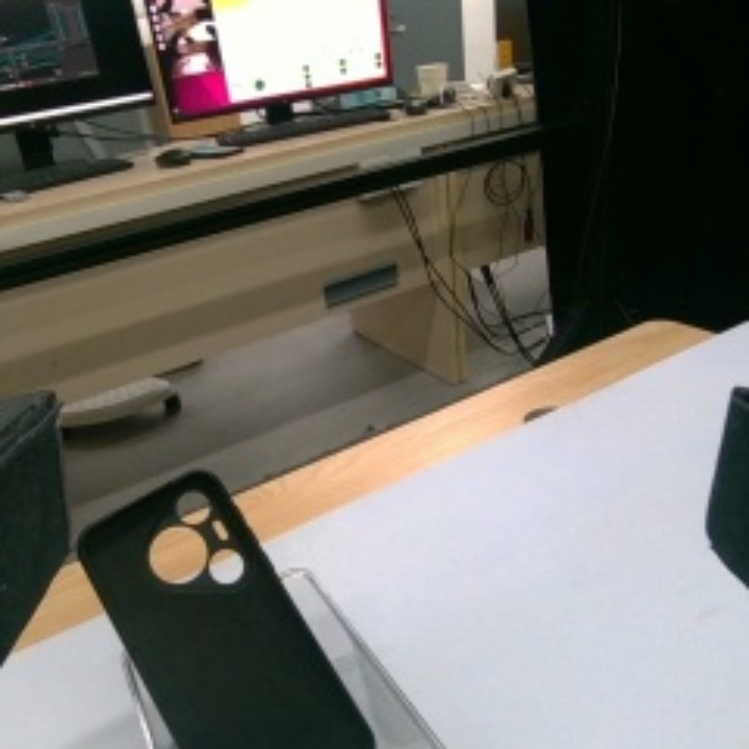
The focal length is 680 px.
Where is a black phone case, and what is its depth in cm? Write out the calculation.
Position in the image: (241, 678)
Opposite edges: (147, 686), (291, 599)
Size in the image = √((291 - 147)² + (686 - 599)²) = 168 px
Actual size ≈ 7.8 cm
Distance from the camera = focal length × actual size / size in the image = 680 × 7.8 / 168 = 31.6 cm
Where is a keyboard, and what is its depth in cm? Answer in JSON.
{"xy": [42, 179], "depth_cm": 150.3}
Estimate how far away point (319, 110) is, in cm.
186.9
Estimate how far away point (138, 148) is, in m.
1.897
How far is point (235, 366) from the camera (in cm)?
228.0
